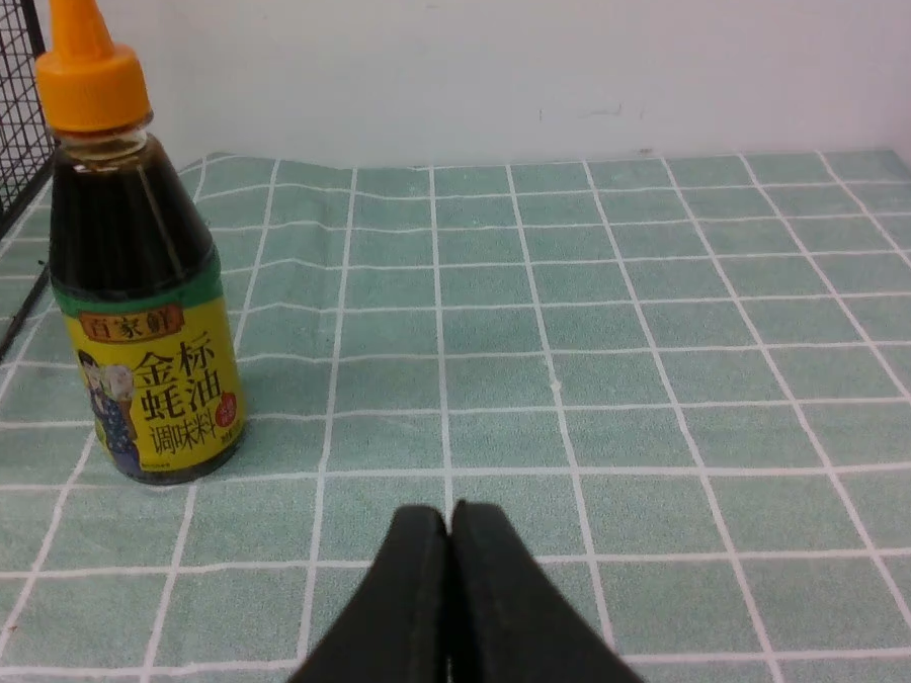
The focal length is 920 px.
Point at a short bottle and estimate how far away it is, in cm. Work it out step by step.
Pixel: (141, 288)
Edges: (50, 246), (192, 202)
Span in pixels = √((192 - 50)² + (246 - 202)²) = 149 px
Physical span ≈ 4.8 cm
Distance from the camera = focal length · physical span / span in pixels = 920 · 4.8 / 149 = 29.6 cm
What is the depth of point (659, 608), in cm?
30.4
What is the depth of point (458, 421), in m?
0.384
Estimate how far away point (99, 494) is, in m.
0.356
